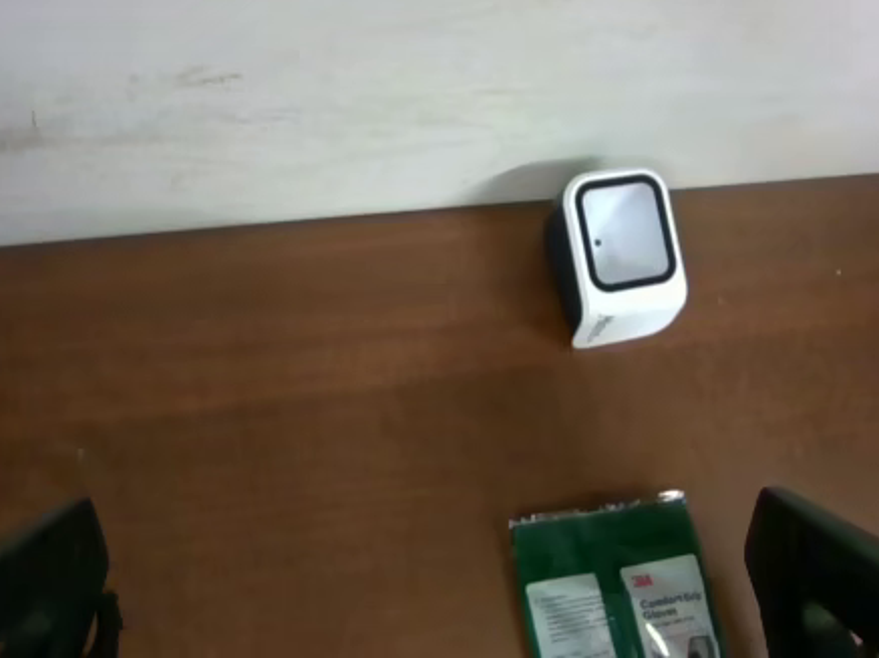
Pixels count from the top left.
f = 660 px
1. Which way and how far, horizontally and vertically, to line the fingers up with the green sachet? Measure in cm.
13.0cm to the right, 31.8cm down.
2. What's the camera's distance to the green sachet? Measure in cm.
Around 46.6cm.
